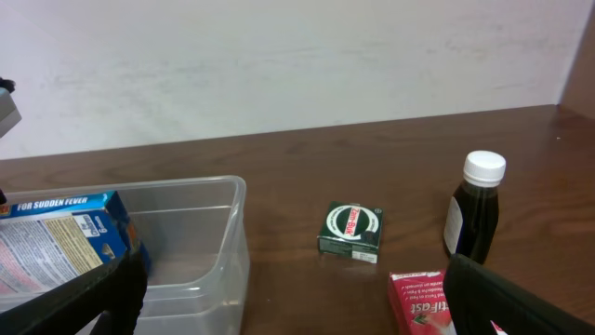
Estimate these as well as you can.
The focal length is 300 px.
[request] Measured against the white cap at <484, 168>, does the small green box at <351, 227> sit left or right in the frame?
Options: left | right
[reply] left
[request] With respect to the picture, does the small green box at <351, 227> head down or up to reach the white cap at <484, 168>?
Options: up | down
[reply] up
